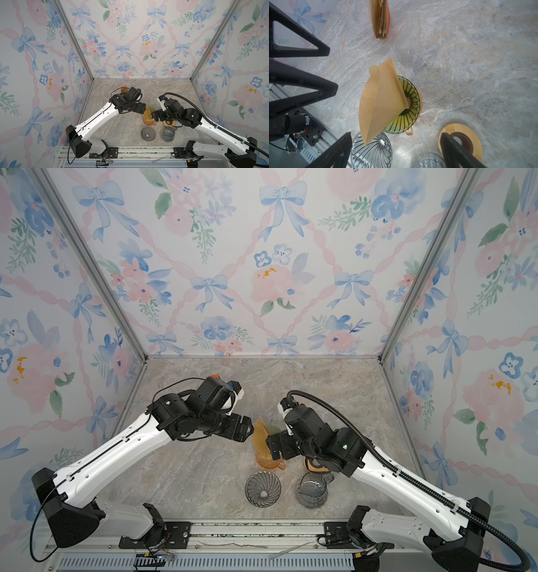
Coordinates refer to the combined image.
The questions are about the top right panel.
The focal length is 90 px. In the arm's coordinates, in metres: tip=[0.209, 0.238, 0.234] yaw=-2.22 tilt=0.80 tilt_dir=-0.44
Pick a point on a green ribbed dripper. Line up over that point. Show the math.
Green ribbed dripper: at (410, 93)
Spot straight below the gripper: (404, 128)
Gap right in the picture: about 0.013 m
Gap up in the picture: about 0.057 m
Picture right, in the arm's axes = (cos(yaw), sin(yaw)) = (cos(-2.22), sin(-2.22)) = (-0.605, -0.797)
Picture up, in the arm's axes = (-sin(yaw), cos(yaw)) = (0.797, -0.605)
Move = gap right * picture right + gap up * picture up = 0.013 * (-0.605, -0.797) + 0.057 * (0.797, -0.605) = (0.038, -0.045) m
New position = tip + move = (0.209, 0.238) + (0.038, -0.045) = (0.247, 0.193) m
Length of the move = sqrt(0.038^2 + (-0.045)^2) = 0.059 m
Lined up before moving (within 0.02 m)? 0.059 >= 0.02, so no
